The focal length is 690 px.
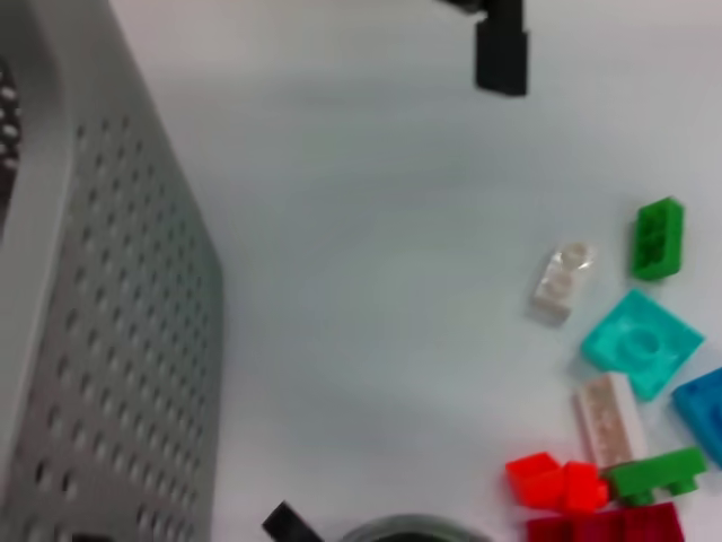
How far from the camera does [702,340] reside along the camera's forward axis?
0.251 m

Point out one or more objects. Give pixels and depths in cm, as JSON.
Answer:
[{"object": "green block", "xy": [657, 237], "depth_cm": 27.4}, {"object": "teal block", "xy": [642, 342], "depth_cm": 25.7}, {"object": "bin wall", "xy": [125, 340], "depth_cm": 16.7}]

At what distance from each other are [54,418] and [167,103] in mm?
236

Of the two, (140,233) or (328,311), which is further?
(328,311)

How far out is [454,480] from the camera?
0.245m

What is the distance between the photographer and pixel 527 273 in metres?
0.281

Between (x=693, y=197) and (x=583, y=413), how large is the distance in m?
0.110

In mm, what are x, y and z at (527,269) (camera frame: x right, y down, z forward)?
(71, -3, 282)

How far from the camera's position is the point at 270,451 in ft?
0.834

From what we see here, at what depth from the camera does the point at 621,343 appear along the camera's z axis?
0.839 ft

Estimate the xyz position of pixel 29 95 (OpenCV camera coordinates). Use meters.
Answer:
(-0.059, -0.033, 0.127)

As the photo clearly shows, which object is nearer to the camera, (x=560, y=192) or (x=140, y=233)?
(x=140, y=233)

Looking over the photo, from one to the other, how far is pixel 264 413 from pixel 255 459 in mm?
17

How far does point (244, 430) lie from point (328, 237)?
8.9 cm

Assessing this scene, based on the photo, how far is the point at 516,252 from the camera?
286 mm

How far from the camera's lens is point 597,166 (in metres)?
0.303

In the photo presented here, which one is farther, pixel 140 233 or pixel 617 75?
pixel 617 75

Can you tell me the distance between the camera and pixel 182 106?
0.335m
